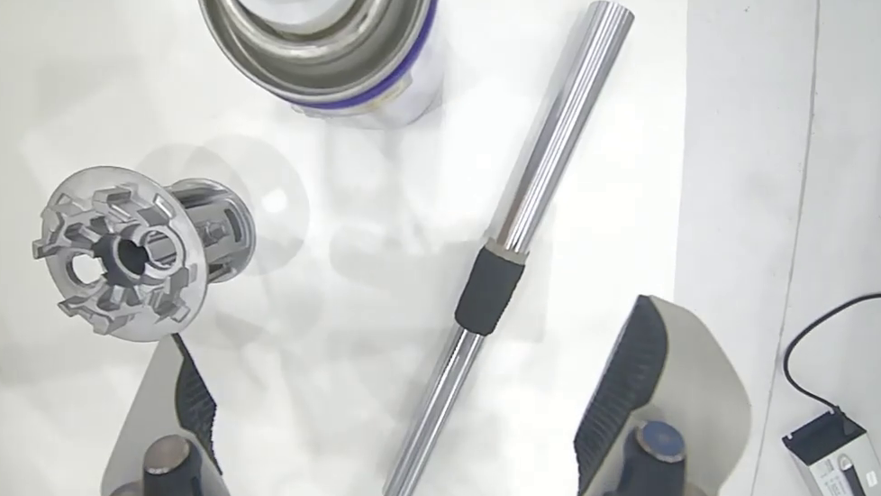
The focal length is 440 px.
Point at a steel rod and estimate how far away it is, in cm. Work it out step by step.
Position in the image: (550, 142)
Edges: (483, 244), (525, 262)
Span in the image = √((525 - 483)² + (262 - 244)²) = 46 px
Actual span ≈ 1.8 cm
Distance = focal length · actual span / span in the image = 440 · 1.8 / 46 = 17.2 cm
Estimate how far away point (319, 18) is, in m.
0.07
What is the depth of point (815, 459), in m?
0.80
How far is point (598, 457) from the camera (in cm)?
8.6
